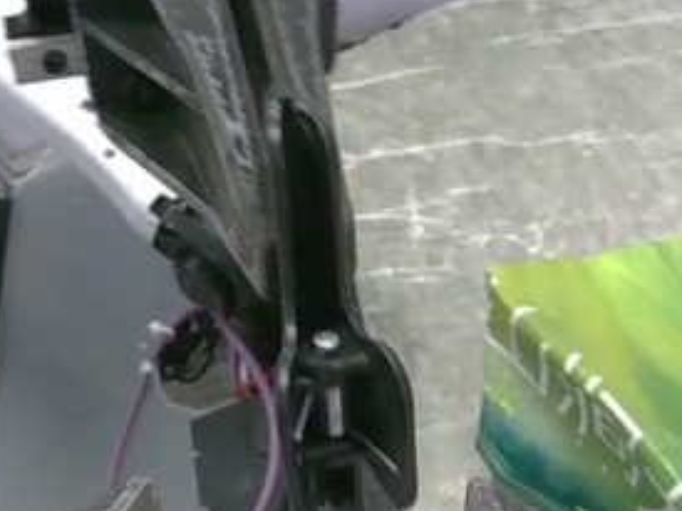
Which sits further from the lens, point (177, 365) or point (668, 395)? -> Point (177, 365).
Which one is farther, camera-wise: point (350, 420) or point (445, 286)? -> Point (445, 286).
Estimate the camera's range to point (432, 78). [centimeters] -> 75.5 cm.
